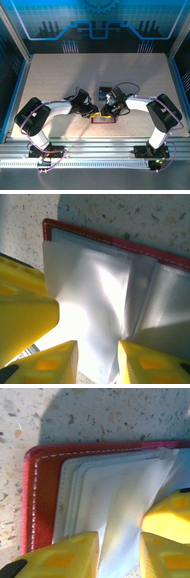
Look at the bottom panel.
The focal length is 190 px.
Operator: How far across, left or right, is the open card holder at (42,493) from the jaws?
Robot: 2.7 cm left to line up with the open card holder at (42,493).
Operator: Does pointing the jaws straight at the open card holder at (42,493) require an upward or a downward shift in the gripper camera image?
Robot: Shift up, then it points at the open card holder at (42,493).
